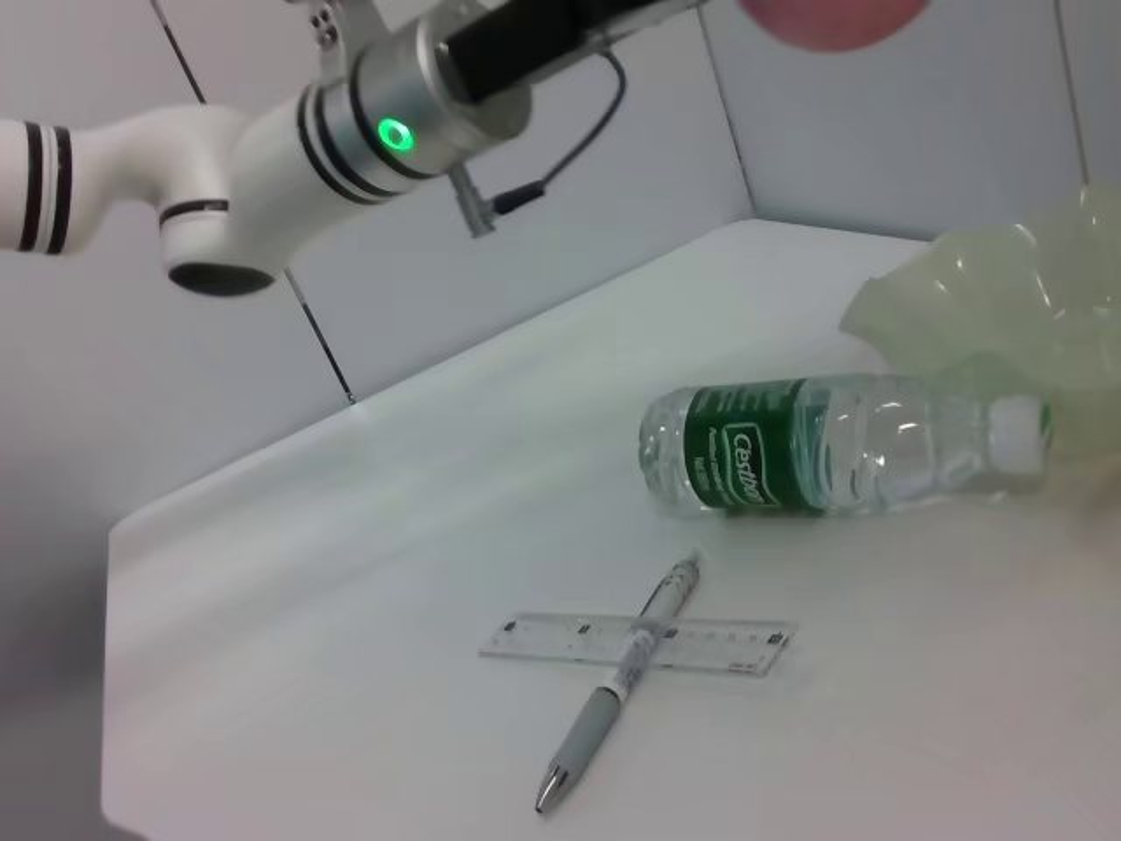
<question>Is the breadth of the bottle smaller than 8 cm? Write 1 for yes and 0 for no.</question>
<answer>1</answer>
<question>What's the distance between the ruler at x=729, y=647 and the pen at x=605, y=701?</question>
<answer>5.2 cm</answer>
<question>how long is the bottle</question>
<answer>17.7 cm</answer>
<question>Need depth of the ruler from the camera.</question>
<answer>40.6 cm</answer>
